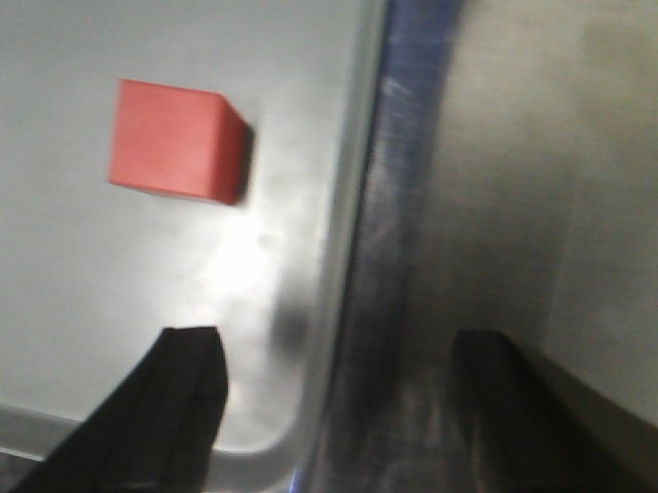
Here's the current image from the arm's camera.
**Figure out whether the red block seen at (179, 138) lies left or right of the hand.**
left

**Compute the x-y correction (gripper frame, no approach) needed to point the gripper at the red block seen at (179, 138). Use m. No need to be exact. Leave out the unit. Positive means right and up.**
-0.05, 0.04

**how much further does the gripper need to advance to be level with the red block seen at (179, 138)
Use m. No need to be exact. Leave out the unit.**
0.06

